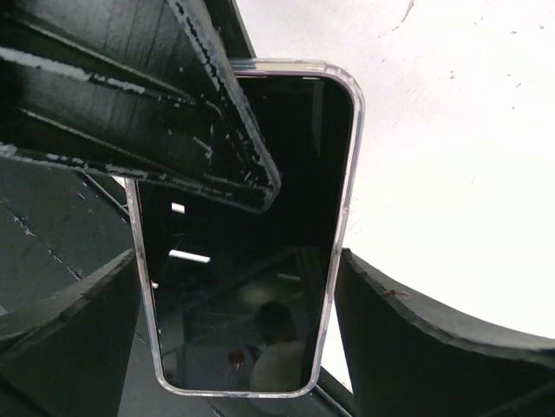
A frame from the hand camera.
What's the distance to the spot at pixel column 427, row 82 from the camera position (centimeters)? Estimated at 27.4 cm.
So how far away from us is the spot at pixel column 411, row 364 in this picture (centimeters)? Looks like 8.2 cm.
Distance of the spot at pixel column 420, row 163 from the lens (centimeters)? The depth is 27.4 cm.
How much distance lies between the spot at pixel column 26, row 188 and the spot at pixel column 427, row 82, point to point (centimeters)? Estimated: 32.3 cm.
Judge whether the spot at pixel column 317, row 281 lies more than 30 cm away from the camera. no
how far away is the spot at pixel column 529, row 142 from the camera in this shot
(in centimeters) Roughly 26.9 cm from the viewpoint.
